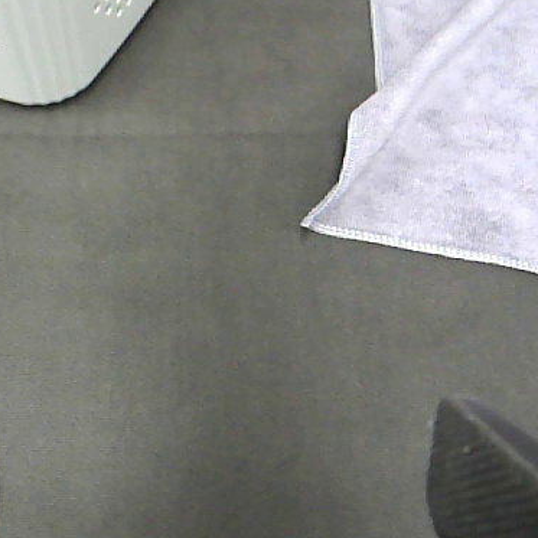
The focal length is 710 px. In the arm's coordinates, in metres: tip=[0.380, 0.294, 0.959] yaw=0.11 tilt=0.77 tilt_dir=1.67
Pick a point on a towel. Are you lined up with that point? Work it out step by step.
Towel: pixel (511, 143)
Going straight down, the gripper lands at: (192, 528)
Gap right in the picture ≈ 0.187 m
Gap up in the picture ≈ 0.219 m
Picture right, in the arm's axes = (cos(yaw), sin(yaw)) = (cos(0.11), sin(0.11)) = (0.994, 0.110)
Picture up, in the arm's axes = (-sin(yaw), cos(yaw)) = (-0.110, 0.994)
Move = gap right · picture right + gap up · picture up = 0.187 · (0.994, 0.110) + 0.219 · (-0.110, 0.994) = (0.162, 0.238) m
Target = tip + move = (0.380, 0.294) + (0.162, 0.238) = (0.542, 0.532) m
Length of the move = √(0.162² + 0.238²) = 0.288 m
Lined up (within 0.02 m)? 0.288 ≥ 0.02, so no
